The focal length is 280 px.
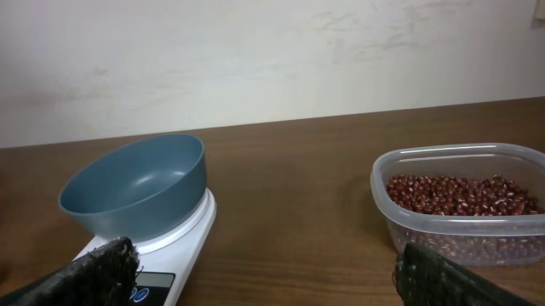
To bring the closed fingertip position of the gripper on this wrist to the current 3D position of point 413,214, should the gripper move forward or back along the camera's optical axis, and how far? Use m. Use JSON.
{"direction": "forward", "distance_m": 0.132}

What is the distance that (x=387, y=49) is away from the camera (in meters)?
0.525

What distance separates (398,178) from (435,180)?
0.038 metres

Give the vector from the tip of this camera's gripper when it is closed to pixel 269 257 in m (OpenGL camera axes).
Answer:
(0.000, -0.082, -0.213)

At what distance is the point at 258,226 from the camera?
35.3cm

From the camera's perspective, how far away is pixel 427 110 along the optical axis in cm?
55.0

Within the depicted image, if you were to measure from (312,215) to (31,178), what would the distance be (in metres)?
0.633

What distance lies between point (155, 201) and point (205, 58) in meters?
0.408

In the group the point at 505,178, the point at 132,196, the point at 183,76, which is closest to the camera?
the point at 505,178

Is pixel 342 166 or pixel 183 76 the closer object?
pixel 342 166

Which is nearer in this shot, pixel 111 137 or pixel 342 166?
pixel 342 166

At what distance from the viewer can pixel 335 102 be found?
1.947ft

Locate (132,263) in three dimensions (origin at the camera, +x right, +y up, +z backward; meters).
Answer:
(-0.047, -0.038, -0.093)

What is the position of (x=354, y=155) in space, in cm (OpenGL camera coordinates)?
(13.9, -0.6, -45.6)

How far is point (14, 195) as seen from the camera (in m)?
0.555

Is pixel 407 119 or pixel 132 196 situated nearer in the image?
pixel 132 196

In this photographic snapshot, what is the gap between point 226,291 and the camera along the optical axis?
0.279 meters

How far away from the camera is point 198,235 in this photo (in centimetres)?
33.0

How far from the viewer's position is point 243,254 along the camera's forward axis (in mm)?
318

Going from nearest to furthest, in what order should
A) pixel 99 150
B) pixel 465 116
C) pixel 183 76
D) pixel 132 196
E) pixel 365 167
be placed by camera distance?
pixel 132 196
pixel 365 167
pixel 465 116
pixel 183 76
pixel 99 150

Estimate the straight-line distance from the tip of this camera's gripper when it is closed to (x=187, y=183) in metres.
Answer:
0.220

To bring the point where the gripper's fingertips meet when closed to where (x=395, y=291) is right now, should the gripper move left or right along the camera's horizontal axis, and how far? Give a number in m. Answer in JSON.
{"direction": "right", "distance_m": 0.114}

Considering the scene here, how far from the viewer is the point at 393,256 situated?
0.281m

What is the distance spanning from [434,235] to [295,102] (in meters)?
0.428

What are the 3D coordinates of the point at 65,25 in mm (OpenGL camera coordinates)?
(-456, 282, -609)

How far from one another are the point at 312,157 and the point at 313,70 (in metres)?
0.202

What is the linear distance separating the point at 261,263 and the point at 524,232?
0.752 ft
